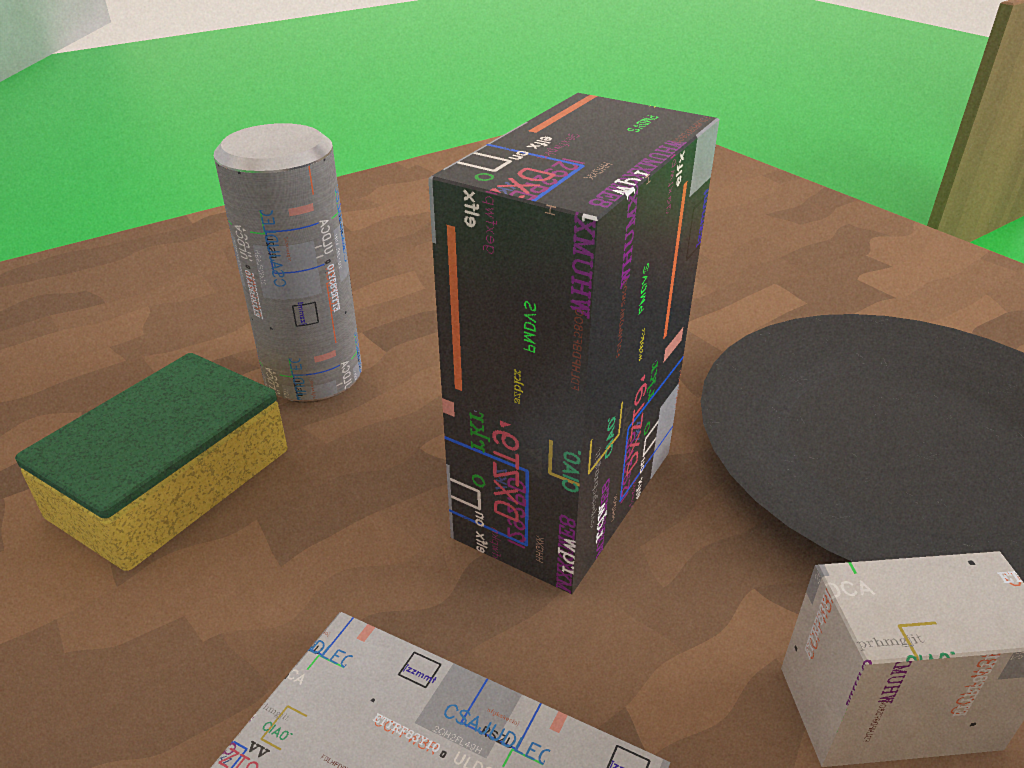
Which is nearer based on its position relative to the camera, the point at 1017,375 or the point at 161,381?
the point at 161,381

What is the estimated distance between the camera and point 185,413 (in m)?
0.367

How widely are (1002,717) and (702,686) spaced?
96 millimetres

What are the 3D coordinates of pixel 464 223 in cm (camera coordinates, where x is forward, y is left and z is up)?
(26.1, 1.5, 5.1)

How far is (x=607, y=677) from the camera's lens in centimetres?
30.2

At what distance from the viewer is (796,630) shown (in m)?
0.288

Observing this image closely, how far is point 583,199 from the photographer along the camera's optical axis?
244 mm

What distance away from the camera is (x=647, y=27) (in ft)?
14.124

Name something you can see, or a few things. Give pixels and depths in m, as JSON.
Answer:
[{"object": "sponge", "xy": [154, 457], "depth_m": 0.343}, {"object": "plate", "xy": [876, 434], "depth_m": 0.408}]

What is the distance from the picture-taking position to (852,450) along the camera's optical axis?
15.68 inches

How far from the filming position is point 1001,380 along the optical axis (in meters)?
0.434

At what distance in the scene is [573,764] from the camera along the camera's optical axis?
26.2 centimetres

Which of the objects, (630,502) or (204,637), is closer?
(204,637)

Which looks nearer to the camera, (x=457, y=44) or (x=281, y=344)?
(x=281, y=344)

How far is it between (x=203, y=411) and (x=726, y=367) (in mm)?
263

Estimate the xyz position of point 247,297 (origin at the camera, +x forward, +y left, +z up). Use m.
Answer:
(0.404, 0.130, 0.043)

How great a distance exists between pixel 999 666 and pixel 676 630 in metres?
0.110

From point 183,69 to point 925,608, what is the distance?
4057 millimetres
